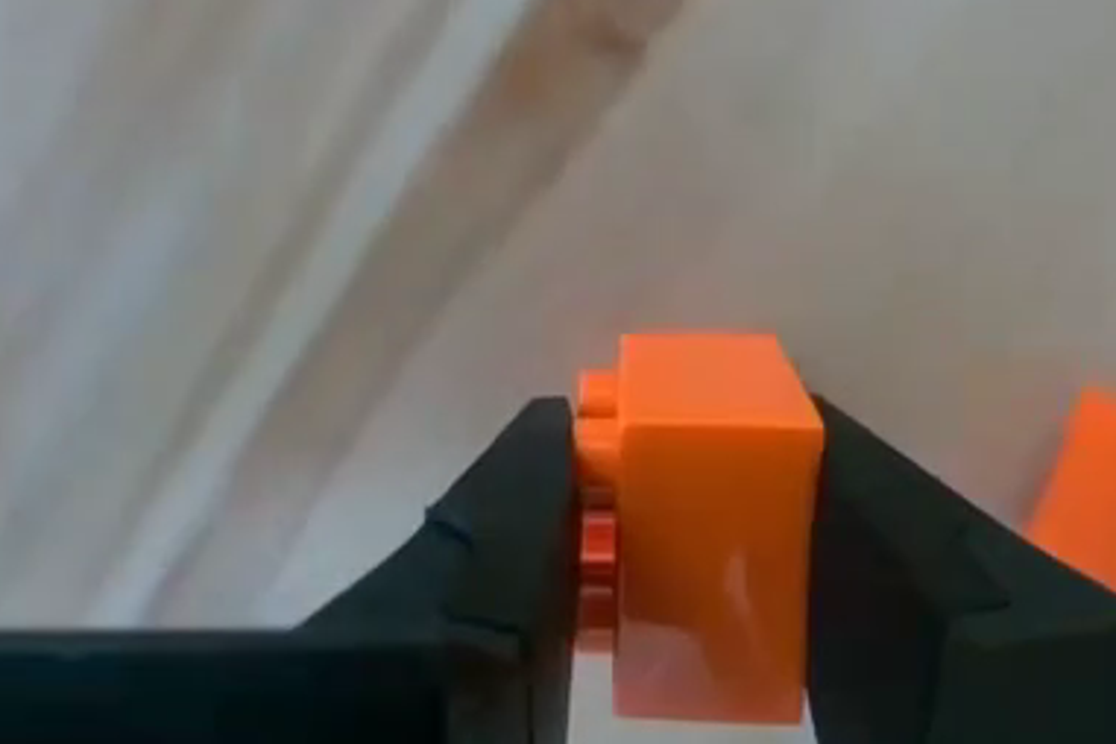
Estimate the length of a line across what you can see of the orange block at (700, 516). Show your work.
Real size ≈ 4.2 cm
Opposite edges: (700, 335), (700, 722)
Size in pixels = 722 - 335 = 387 px
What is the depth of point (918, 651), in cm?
6.6
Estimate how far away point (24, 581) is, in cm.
12.8
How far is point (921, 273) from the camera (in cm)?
12.9
